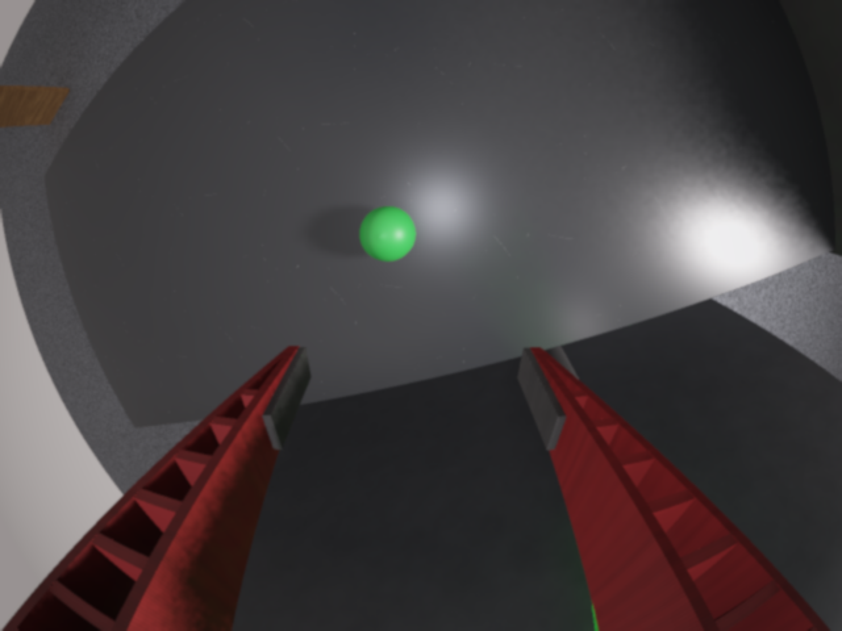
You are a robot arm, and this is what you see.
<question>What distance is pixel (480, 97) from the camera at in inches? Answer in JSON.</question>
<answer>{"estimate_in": 14.0}</answer>
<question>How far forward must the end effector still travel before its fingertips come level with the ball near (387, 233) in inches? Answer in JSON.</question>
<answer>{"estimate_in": 11.2}</answer>
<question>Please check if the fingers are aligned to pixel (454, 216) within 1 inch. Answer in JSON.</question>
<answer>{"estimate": false}</answer>
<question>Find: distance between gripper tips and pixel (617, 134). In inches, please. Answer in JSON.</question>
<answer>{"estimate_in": 16.9}</answer>
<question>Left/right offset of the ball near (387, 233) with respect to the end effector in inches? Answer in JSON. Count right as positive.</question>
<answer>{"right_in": -1.2}</answer>
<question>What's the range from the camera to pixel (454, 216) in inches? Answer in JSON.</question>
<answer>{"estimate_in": 16.2}</answer>
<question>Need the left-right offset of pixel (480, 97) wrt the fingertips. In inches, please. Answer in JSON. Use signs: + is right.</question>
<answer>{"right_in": 3.2}</answer>
